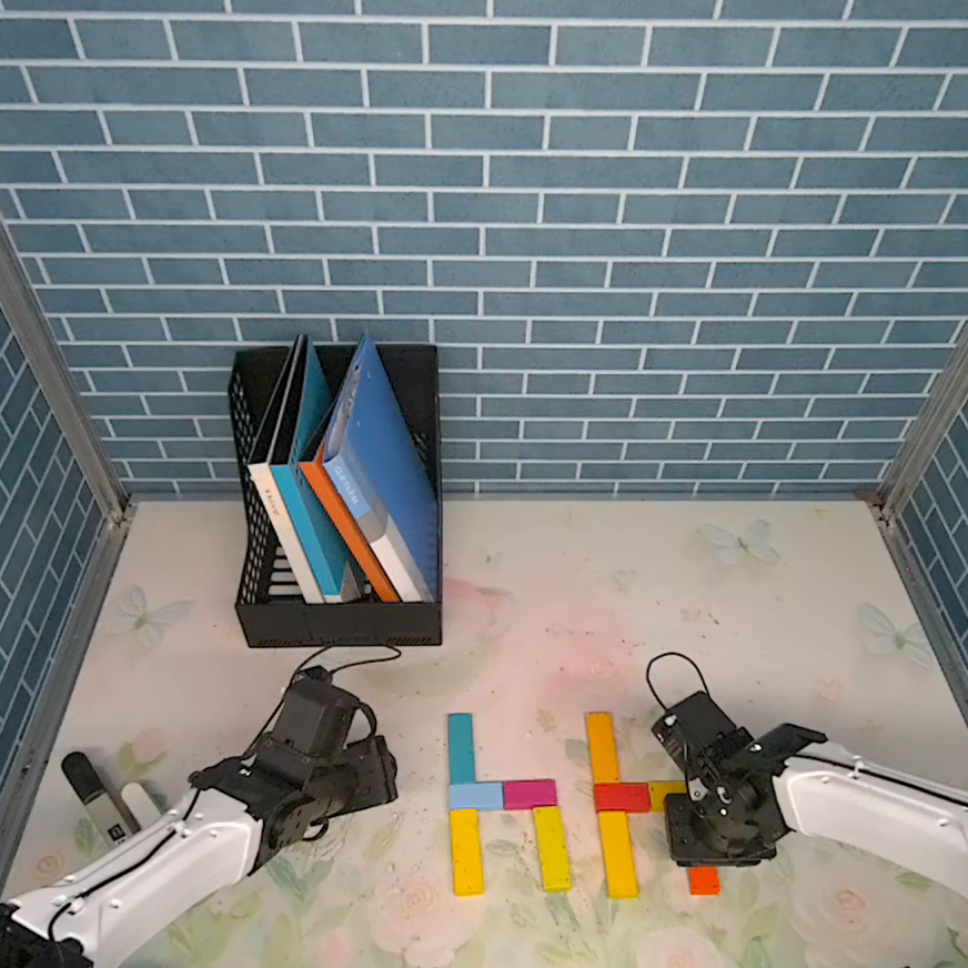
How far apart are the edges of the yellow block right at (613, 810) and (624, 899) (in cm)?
9.3
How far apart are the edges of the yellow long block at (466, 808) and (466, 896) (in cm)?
9.1
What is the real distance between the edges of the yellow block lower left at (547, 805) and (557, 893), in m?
0.094
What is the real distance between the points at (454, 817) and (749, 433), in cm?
69.6
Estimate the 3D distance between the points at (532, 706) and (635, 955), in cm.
30.4
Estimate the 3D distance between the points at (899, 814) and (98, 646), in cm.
94.2
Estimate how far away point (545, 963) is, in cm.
82.3
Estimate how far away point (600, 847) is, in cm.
89.8
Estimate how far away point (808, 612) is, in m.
1.121
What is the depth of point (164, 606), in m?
1.106
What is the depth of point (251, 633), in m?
1.045
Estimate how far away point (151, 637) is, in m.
1.077
